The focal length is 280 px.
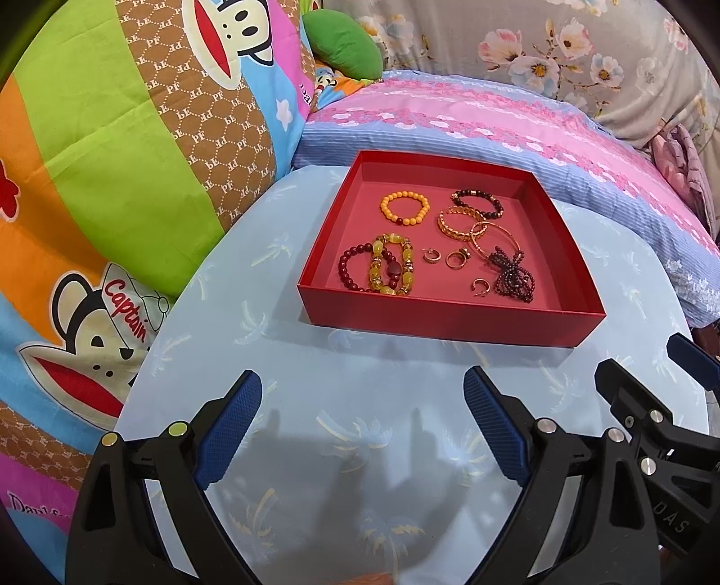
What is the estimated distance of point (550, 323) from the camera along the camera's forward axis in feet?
0.545

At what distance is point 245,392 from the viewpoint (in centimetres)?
9.6

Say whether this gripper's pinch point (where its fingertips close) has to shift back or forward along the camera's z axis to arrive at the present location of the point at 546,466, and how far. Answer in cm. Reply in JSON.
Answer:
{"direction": "back", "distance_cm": 8.1}

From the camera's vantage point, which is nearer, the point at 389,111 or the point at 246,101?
the point at 246,101

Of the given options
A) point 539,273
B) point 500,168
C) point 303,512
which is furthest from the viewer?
point 500,168

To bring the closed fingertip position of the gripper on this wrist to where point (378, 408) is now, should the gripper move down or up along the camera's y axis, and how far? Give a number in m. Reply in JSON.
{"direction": "down", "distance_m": 0.044}

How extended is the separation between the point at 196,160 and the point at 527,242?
1.281 ft

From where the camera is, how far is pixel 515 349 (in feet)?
0.639

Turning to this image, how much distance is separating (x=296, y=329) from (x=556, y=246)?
270mm

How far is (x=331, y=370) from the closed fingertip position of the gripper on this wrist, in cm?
7.3

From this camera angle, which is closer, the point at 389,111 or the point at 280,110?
the point at 280,110

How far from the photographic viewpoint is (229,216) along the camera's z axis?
12.41 inches

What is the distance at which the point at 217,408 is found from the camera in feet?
0.264

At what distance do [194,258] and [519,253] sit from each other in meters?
0.346

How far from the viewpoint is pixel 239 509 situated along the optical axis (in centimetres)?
13.0

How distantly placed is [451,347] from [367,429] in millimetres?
88

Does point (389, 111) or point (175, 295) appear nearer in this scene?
point (175, 295)

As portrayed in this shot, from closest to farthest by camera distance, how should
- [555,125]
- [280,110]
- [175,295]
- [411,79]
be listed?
1. [175,295]
2. [280,110]
3. [555,125]
4. [411,79]

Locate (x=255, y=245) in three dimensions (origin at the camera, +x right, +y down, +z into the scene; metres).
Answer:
(-0.115, -0.052, 0.288)

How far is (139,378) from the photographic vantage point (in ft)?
0.615

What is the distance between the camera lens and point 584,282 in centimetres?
18.2

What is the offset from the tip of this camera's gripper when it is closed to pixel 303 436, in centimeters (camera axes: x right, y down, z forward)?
(-3.8, 6.3, 3.6)

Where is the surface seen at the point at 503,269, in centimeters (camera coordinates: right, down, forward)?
(13.9, -2.2, 24.3)

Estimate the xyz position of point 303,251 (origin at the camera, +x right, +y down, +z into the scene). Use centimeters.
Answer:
(-5.7, -4.2, 27.8)

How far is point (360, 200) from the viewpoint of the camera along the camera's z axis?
329 mm

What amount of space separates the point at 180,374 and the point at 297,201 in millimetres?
248

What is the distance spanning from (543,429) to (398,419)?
0.394 feet
